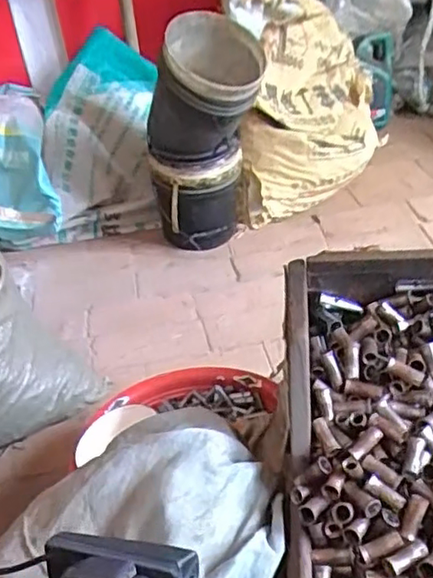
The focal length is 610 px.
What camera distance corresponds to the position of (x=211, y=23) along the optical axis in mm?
1284

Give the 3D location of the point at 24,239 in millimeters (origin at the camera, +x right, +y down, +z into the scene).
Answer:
(-463, -118, 1481)

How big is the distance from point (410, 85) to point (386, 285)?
1.969 metres

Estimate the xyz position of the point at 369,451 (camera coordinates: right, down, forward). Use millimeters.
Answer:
(98, 104, 381)

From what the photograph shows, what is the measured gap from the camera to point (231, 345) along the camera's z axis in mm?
1239

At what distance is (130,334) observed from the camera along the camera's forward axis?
131.8cm

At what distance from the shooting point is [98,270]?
4.904ft

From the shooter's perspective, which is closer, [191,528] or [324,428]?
[191,528]

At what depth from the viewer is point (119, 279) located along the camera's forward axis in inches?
58.86

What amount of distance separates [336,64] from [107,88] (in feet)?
2.171

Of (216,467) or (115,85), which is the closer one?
(216,467)

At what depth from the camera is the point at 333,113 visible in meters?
1.668

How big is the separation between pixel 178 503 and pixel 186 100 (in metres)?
1.009

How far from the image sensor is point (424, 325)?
0.434 m

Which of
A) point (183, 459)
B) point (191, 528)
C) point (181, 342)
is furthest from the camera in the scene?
point (181, 342)

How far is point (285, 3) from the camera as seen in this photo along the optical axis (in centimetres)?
163.2

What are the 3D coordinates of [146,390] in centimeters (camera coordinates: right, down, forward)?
(-11.5, 16.7, 98.7)

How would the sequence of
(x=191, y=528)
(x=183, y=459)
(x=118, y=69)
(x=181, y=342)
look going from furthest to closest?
(x=118, y=69) > (x=181, y=342) > (x=183, y=459) > (x=191, y=528)

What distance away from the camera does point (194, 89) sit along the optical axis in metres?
1.202

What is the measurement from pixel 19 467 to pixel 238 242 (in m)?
0.818

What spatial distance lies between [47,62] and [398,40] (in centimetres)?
116.9

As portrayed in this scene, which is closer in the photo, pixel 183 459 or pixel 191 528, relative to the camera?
pixel 191 528

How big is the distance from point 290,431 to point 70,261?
1198mm
